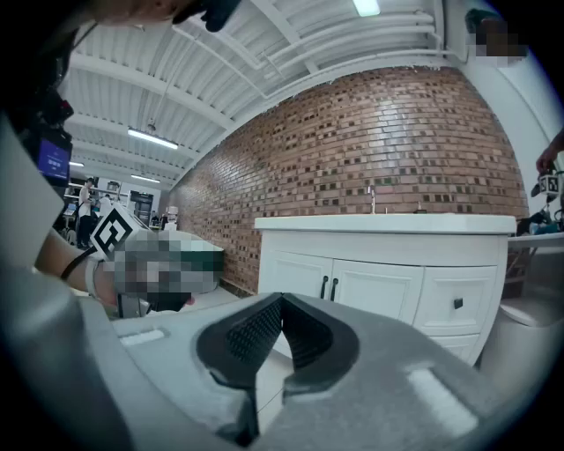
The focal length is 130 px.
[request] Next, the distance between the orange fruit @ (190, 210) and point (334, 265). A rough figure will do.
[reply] Can't see any orange fruit
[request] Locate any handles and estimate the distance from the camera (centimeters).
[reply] (325, 287), 43 centimetres
